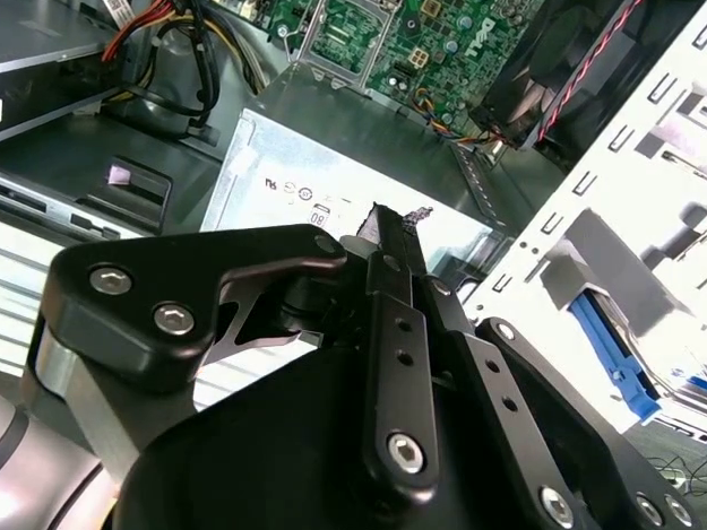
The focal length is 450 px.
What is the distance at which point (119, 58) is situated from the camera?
0.30 m

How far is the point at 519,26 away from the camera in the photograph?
0.969ft

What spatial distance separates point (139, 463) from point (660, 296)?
1.012 ft

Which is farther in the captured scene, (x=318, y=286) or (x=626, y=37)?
(x=626, y=37)

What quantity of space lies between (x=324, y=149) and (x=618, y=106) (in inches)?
4.83

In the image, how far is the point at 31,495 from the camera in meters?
0.36

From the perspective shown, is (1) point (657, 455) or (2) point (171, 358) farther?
(1) point (657, 455)

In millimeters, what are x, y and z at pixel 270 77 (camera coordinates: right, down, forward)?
(-61, -139, 330)

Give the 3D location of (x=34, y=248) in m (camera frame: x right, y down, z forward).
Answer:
(-0.161, -0.009, 0.224)

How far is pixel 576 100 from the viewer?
0.621 ft

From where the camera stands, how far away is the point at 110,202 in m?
0.22

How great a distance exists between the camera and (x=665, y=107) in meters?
0.17

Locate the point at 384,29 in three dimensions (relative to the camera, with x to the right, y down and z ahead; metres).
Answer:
(0.020, -0.155, 0.293)

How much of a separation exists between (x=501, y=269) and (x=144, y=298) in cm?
17.8

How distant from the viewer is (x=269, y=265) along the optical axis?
9.7 cm

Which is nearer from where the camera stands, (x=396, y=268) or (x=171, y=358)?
(x=171, y=358)

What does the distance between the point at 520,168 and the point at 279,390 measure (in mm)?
234

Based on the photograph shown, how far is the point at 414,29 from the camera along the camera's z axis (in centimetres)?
29.7

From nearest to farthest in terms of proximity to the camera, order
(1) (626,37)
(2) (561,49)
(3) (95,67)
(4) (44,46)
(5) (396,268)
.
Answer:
1. (5) (396,268)
2. (1) (626,37)
3. (2) (561,49)
4. (4) (44,46)
5. (3) (95,67)

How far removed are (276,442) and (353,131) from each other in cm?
20.3

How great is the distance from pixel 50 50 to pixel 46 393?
238 millimetres

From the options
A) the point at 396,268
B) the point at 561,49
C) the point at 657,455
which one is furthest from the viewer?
the point at 657,455

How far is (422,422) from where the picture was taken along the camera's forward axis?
0.223 feet
